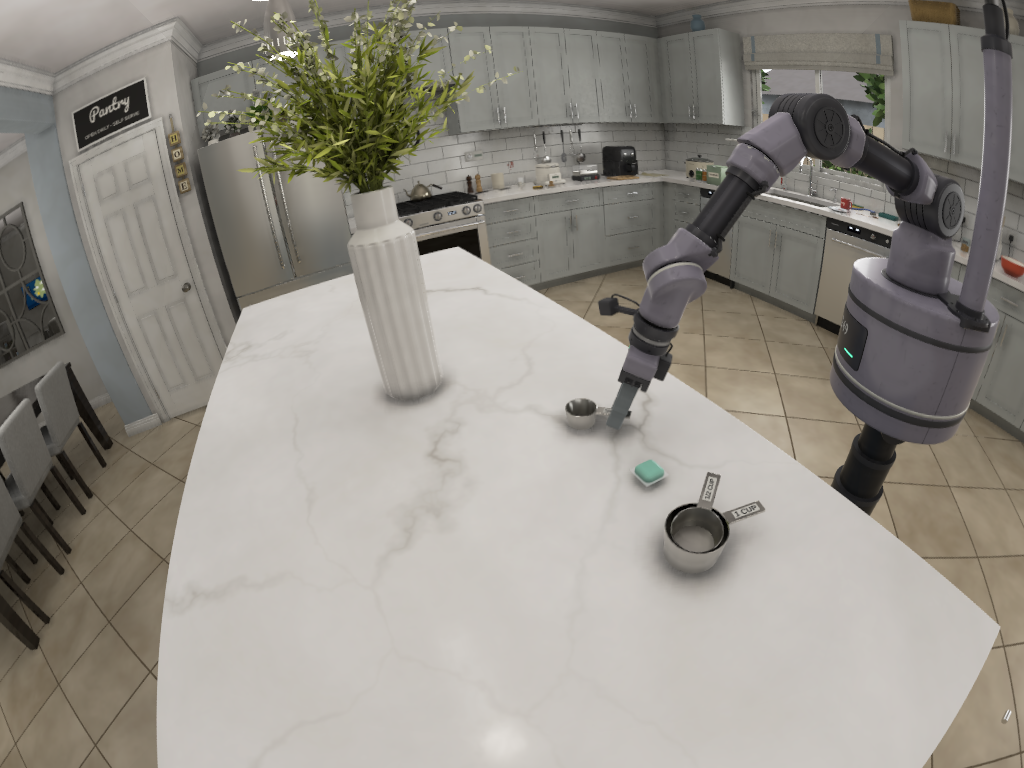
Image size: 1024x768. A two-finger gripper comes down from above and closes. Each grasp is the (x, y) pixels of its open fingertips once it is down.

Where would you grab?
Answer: [[655, 554], [720, 570]]

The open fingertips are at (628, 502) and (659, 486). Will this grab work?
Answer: No

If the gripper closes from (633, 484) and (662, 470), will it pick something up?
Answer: Yes

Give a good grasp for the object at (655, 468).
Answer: [[629, 472], [663, 485]]

